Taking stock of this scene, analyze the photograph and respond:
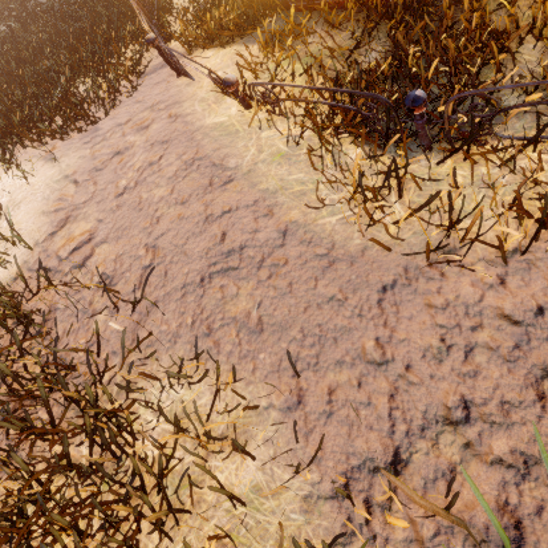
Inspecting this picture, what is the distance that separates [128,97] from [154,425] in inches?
187

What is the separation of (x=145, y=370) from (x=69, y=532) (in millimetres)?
1025

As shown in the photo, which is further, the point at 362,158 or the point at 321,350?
the point at 362,158

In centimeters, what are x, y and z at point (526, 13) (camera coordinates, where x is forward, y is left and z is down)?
(379, -233, -241)

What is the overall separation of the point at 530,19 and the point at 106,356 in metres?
4.66

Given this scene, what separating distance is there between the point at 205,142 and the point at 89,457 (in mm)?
3011

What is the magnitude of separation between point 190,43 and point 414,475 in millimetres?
7056

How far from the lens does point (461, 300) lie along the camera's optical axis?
2.90 meters

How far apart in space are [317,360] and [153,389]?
1232 mm

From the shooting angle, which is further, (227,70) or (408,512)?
(227,70)

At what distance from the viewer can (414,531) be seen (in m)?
2.44

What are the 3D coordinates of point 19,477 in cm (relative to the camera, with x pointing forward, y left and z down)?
(296, 172, 134)

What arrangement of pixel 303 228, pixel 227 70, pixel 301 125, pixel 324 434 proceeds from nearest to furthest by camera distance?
pixel 324 434 < pixel 303 228 < pixel 301 125 < pixel 227 70

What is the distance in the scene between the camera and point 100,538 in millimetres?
2841

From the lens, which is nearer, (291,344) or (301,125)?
(291,344)

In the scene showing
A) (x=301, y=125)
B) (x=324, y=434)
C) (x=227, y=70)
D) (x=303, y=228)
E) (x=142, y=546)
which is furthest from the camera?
(x=227, y=70)

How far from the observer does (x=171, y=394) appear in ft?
10.3

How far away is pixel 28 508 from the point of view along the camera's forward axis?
3059 millimetres

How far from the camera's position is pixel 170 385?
115 inches

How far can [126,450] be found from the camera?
10.0ft

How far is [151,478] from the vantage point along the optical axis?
2.92 metres

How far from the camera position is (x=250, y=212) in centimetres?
365

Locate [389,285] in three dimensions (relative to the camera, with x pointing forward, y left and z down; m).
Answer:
(3.06, -0.79, 0.06)
